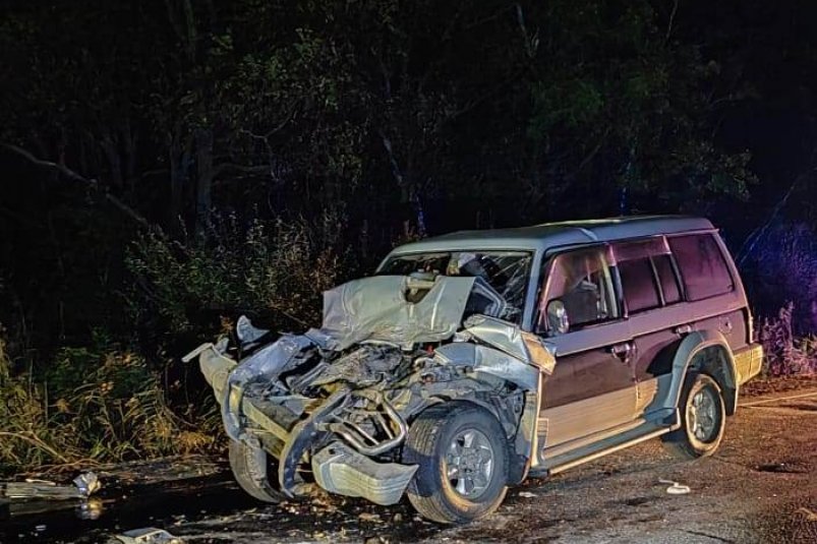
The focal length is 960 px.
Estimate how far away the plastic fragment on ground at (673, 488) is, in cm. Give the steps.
Opposite edges: (659, 482), (690, 487)
Real size ≈ 22.6 cm
Size in the image = √((690 - 659)² + (487 - 482)²) = 31 px
Depth = focal length · real size / size in the image = 960 · 22.6 / 31 = 699.9 cm
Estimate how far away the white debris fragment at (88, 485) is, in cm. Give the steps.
Opposite edges: (77, 489), (98, 476)
Real size ≈ 19.2 cm
Size in the image = √((98 - 77)² + (489 - 476)²) = 25 px
Depth = focal length · real size / size in the image = 960 · 19.2 / 25 = 737.3 cm
